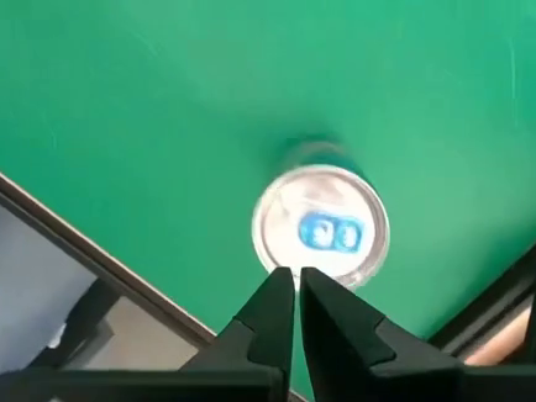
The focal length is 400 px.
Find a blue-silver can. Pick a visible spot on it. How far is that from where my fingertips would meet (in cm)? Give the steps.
Where the fingertips would meet: at (303, 286), depth ≈ 10.9 cm
Blue-silver can: at (320, 215), depth ≈ 15.9 cm
Ahead = object depth - fingertip depth = 15.9 - 10.9 = 5.0 cm
Right of the fingertips ≈ 1.2 cm
Down from the fingertips ≈ -2.0 cm
Straight-line distance = √(ahead² + right² + down²) = √(5.0² + 1.2² + (-2.0)²) = 5.5 cm
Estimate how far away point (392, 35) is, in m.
0.252
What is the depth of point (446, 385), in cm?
4.0
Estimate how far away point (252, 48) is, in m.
0.265
